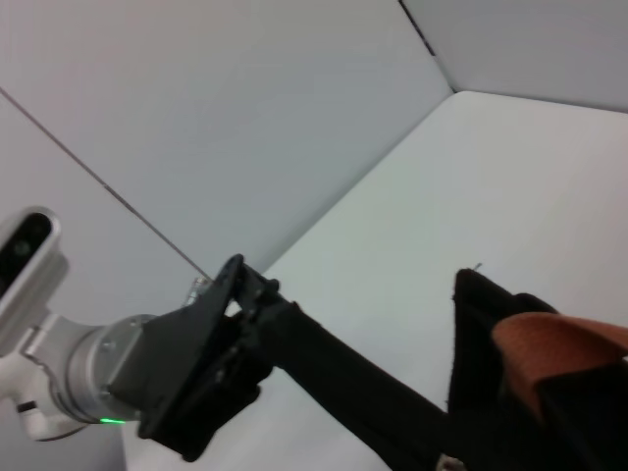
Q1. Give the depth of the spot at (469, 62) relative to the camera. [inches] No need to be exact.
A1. Roughly 28 in.

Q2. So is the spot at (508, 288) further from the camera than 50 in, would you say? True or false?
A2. False

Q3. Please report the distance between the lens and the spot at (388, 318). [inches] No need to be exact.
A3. The spot at (388, 318) sits about 21 in away.

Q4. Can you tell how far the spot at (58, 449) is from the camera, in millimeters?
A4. I'd say 746 mm.

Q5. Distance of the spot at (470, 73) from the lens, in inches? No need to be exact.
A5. 29 in from the camera.

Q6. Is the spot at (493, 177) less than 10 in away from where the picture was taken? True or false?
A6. False

